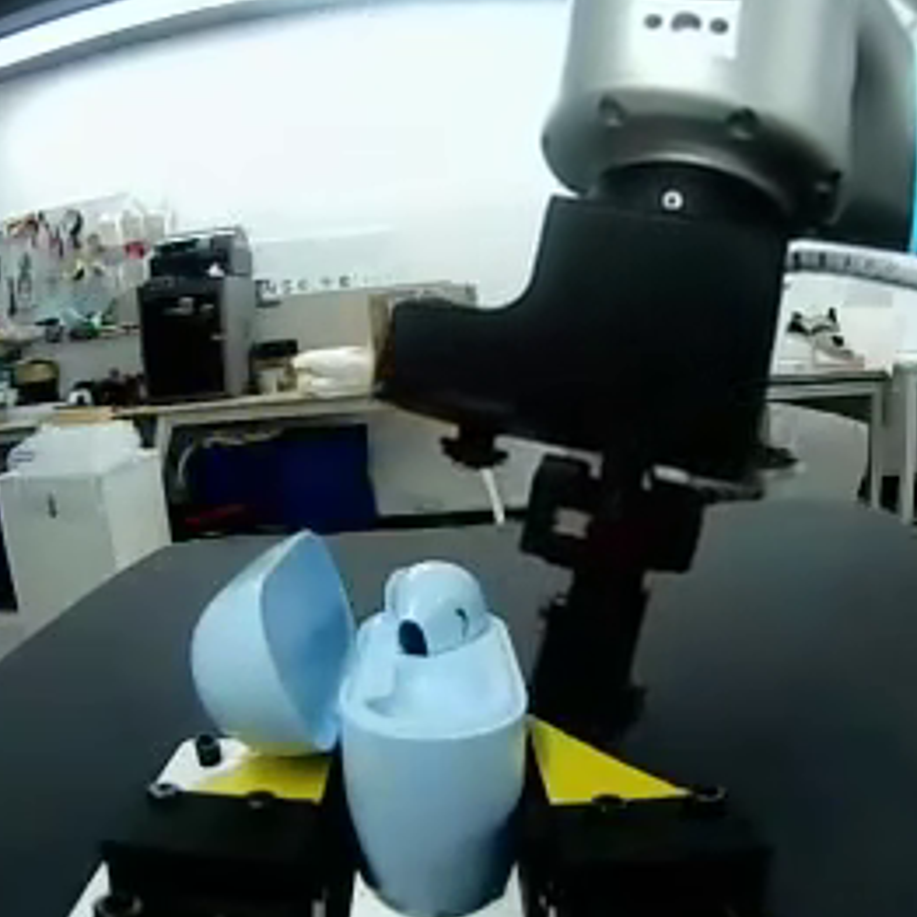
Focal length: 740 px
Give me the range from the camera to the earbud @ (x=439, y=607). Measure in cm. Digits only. 10.5
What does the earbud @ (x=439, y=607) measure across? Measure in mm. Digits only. 14
